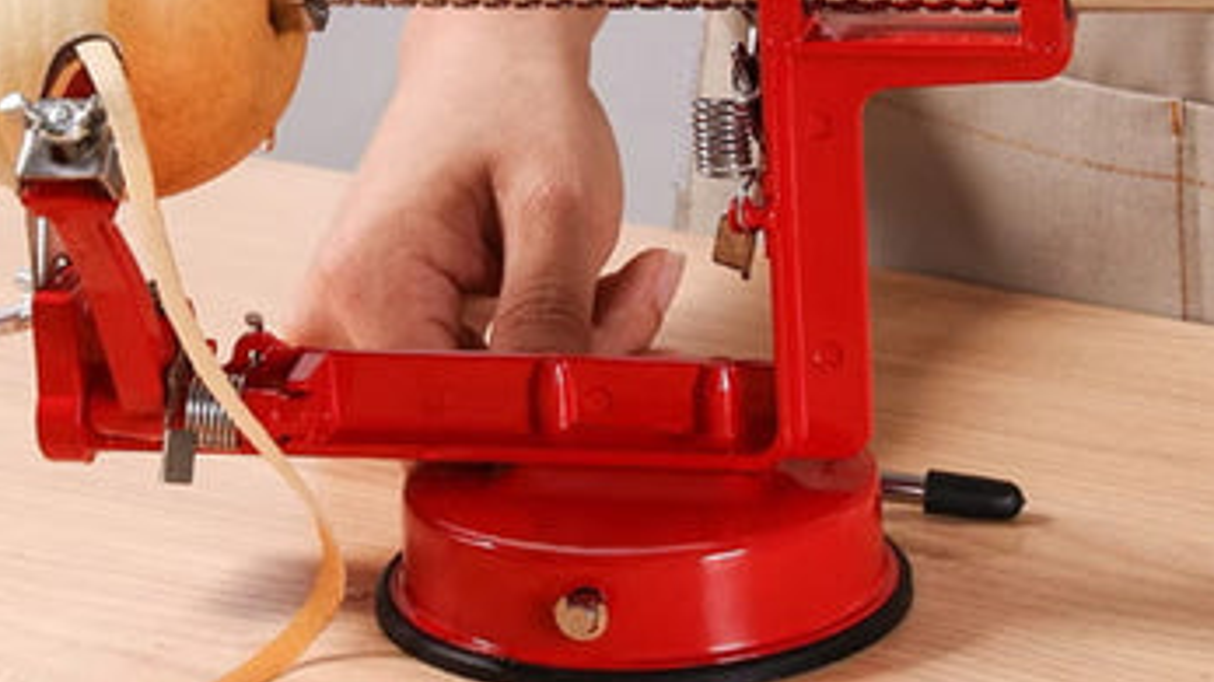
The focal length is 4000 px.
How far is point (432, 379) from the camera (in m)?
0.777
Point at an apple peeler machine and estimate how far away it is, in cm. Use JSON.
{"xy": [659, 449], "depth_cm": 77.4}
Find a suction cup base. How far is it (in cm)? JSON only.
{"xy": [638, 575], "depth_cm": 74.7}
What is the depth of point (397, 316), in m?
0.867
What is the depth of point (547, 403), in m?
0.774
